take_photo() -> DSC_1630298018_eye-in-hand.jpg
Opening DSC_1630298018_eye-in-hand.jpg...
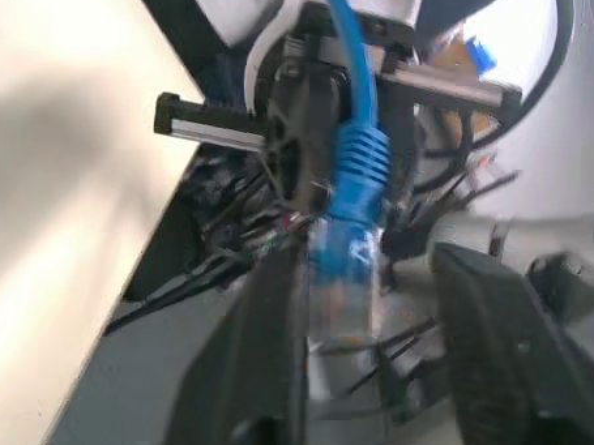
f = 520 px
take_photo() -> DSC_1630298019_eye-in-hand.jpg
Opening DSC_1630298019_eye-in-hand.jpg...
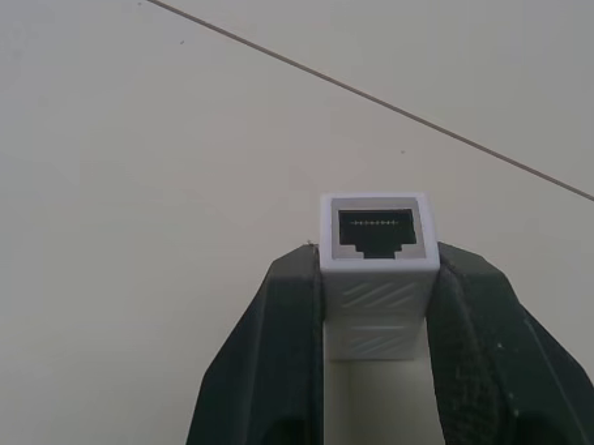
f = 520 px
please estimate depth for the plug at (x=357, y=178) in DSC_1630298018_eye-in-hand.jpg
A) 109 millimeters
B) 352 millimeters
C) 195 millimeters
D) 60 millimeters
A) 109 millimeters

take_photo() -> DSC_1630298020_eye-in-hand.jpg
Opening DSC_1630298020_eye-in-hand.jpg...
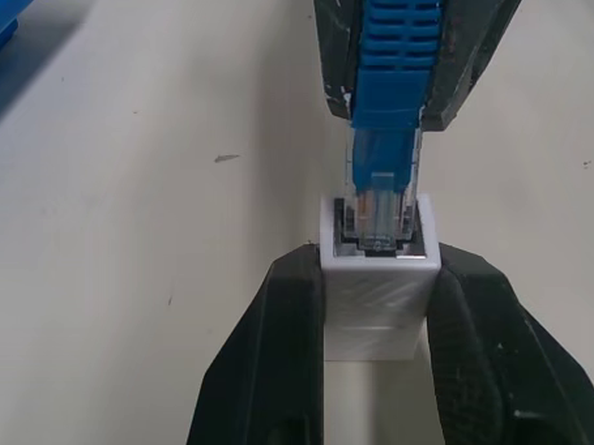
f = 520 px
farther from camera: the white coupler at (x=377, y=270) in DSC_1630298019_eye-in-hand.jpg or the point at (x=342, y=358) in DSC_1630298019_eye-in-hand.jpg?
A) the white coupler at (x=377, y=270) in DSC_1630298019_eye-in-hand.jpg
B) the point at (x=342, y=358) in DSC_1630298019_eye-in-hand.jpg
B) the point at (x=342, y=358) in DSC_1630298019_eye-in-hand.jpg

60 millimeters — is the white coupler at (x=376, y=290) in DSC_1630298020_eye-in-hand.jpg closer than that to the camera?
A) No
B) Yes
A) No

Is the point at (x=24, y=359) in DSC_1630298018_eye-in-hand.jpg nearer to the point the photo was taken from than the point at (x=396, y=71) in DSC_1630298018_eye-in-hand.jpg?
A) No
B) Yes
A) No

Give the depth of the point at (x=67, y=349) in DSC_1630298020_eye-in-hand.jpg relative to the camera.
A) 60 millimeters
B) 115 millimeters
B) 115 millimeters

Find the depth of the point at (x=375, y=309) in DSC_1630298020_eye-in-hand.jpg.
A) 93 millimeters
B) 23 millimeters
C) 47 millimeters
A) 93 millimeters

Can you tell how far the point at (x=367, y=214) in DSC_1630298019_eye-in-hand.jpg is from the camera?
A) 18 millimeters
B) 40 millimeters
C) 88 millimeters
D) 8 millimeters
C) 88 millimeters

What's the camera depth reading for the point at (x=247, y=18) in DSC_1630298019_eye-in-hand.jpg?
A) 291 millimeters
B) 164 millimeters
B) 164 millimeters

